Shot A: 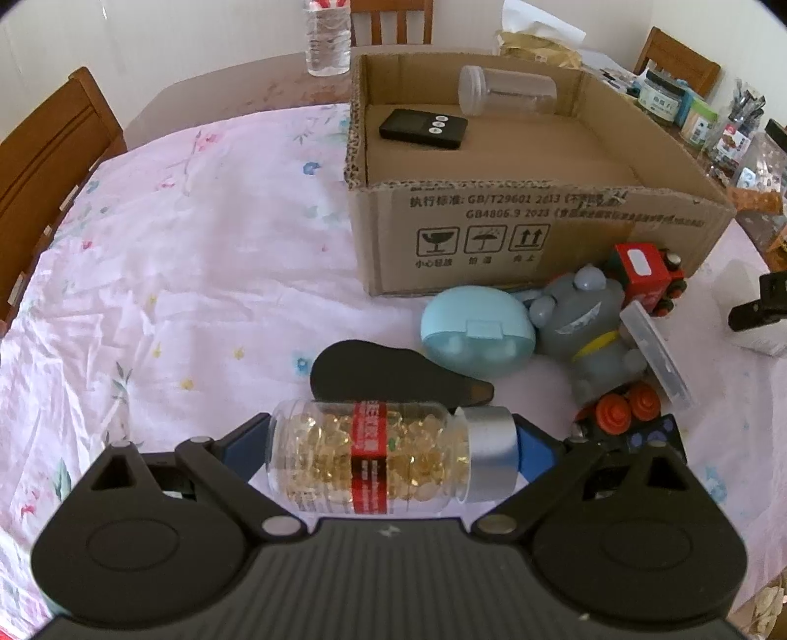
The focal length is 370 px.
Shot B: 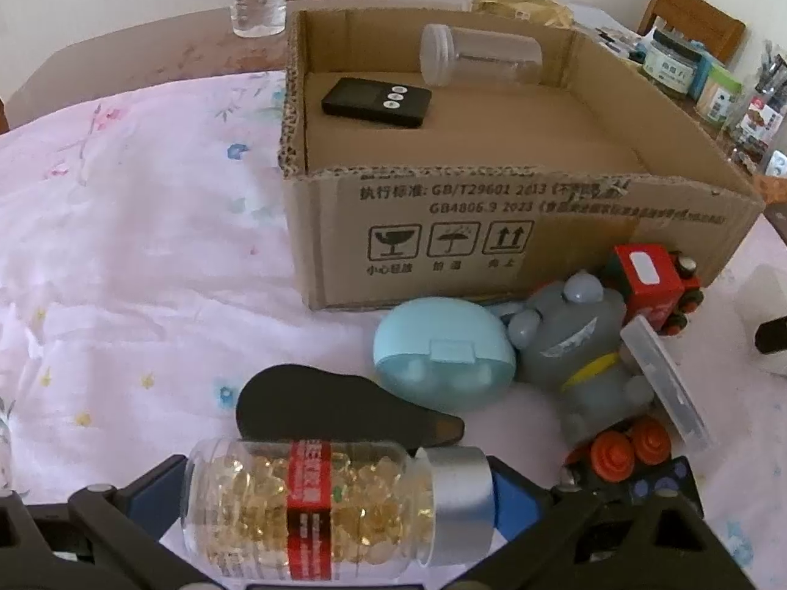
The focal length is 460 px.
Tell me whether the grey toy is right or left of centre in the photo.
right

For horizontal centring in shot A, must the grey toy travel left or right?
left

